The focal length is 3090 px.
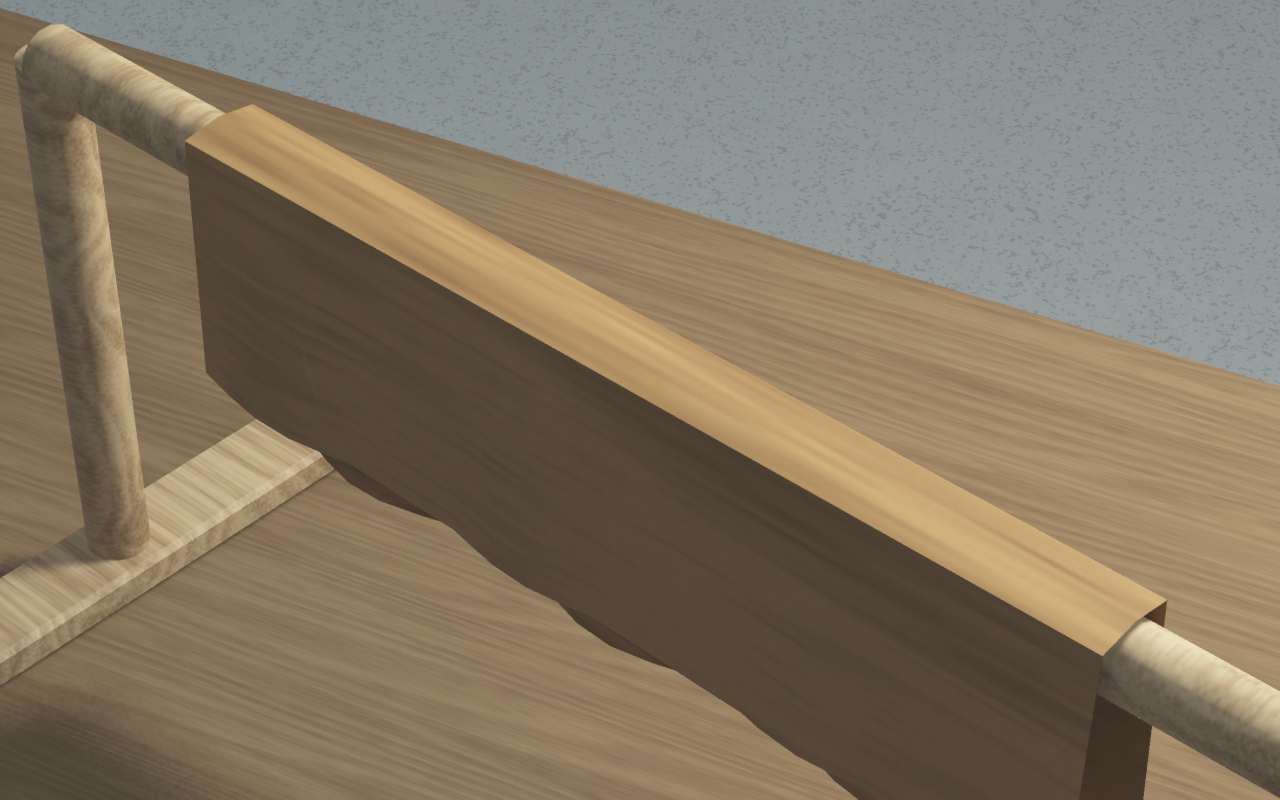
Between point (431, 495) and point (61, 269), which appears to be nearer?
point (431, 495)

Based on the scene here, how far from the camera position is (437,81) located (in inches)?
104.66

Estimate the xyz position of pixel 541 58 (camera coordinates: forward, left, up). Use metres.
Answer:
(2.687, 0.086, 0.296)

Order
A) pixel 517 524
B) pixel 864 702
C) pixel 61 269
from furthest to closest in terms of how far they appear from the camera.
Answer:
pixel 61 269 > pixel 517 524 > pixel 864 702

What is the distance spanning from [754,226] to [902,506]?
1.817 metres

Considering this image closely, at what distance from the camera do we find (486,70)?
267.2 cm

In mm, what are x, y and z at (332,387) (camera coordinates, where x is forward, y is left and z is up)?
(796, 79, 3)

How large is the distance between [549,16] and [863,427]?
1770mm

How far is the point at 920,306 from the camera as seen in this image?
3.494 feet

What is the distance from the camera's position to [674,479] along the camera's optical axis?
71.4cm

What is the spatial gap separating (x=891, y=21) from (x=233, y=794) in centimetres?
193.2

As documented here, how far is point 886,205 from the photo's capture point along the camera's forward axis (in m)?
2.509

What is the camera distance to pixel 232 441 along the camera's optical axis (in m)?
0.989

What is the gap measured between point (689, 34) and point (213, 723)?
1866mm

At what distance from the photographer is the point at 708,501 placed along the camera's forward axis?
0.709m

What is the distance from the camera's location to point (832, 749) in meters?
0.715

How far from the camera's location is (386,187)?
0.776m

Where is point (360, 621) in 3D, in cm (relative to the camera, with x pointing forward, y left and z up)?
(94.0, 8.5, -6.7)

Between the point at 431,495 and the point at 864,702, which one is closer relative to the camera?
the point at 864,702

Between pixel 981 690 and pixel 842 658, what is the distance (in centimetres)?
4.0

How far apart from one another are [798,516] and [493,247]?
11.6cm

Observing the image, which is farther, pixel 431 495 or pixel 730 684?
pixel 431 495

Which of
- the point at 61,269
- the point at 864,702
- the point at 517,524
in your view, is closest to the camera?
the point at 864,702
